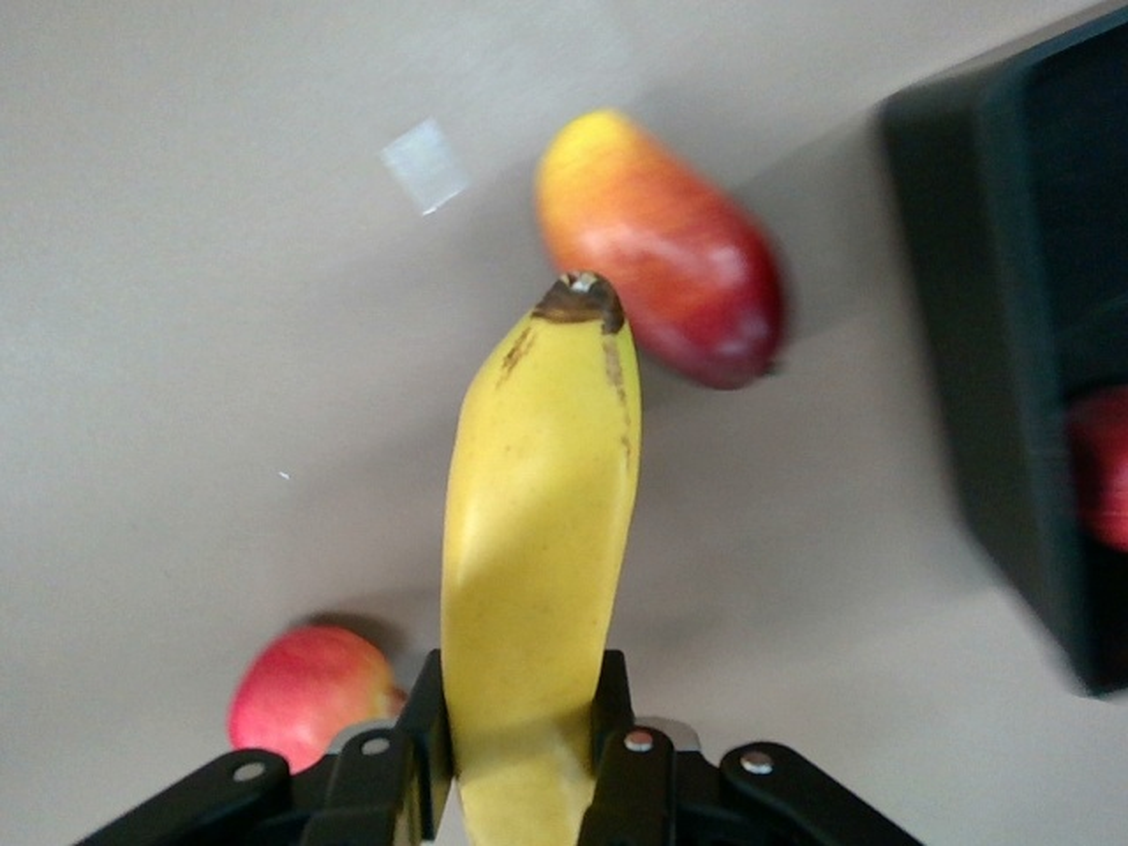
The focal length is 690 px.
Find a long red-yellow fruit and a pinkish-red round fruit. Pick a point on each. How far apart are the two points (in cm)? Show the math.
Long red-yellow fruit: pixel (661, 247), depth: about 23.5 cm
Pinkish-red round fruit: pixel (312, 691), depth: about 32.1 cm
Difference across the image: about 24.1 cm
Depth difference = 32.1 - 23.5 = 8.6 cm
Straight-line distance = sqrt(difference across the image^2 + depth difference^2) = sqrt(24.1^2 + 8.6^2) = 25.6 cm
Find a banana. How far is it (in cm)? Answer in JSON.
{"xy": [534, 582], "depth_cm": 12.1}
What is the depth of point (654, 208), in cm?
23.3
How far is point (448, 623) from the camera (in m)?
0.127
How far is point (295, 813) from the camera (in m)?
0.106
